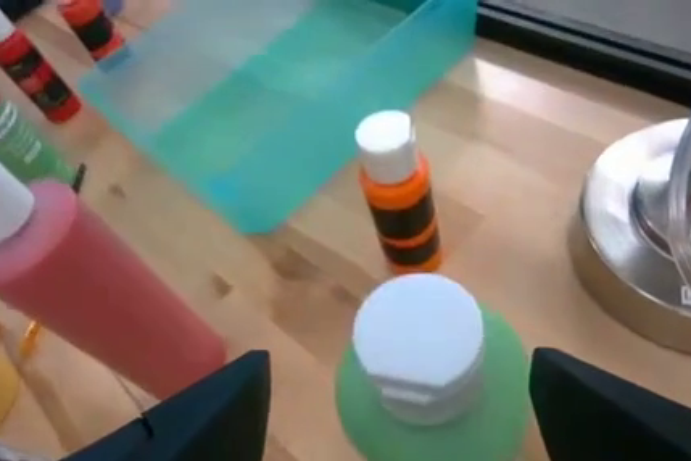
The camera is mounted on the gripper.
To head to the pink bottle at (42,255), should the white cap at (419,331) move down or up in the image?
Up
Is the white cap at (419,331) wider than 4cm across?
No
To place the pink bottle at the white cap at (419,331), which direction across the image would it travel, left or right?
Right
